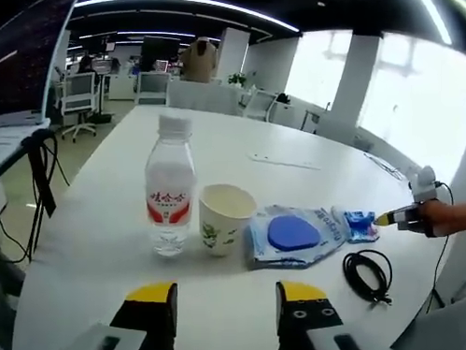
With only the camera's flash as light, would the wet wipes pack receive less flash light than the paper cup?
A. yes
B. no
A.
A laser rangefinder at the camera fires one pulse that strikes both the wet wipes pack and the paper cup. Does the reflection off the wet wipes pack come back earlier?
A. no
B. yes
A.
